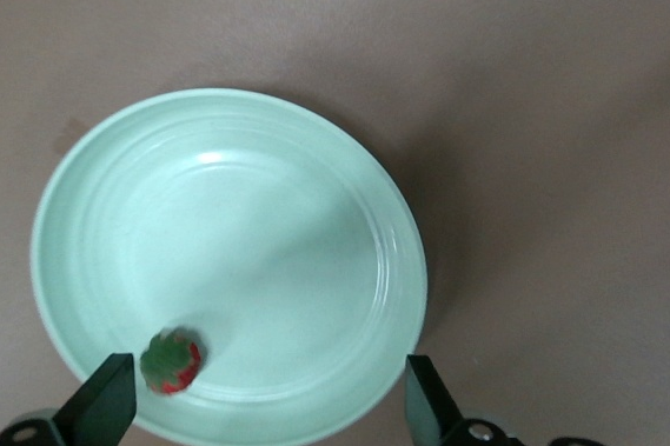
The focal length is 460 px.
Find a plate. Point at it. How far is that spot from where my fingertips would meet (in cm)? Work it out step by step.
Where the fingertips would meet: at (271, 364), depth ≈ 16.4 cm
Plate: at (367, 246), depth ≈ 23.4 cm
Forward = object depth - fingertip depth = 23.4 - 16.4 = 7.0 cm
Right of the fingertips ≈ 4.5 cm
Down from the fingertips ≈ -3.4 cm
Total distance = √(forward² + right² + down²) = √(7.0² + 4.5² + (-3.4)²) = 9.0 cm
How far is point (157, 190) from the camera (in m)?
0.237
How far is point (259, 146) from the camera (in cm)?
22.6
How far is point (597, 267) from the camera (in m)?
0.234
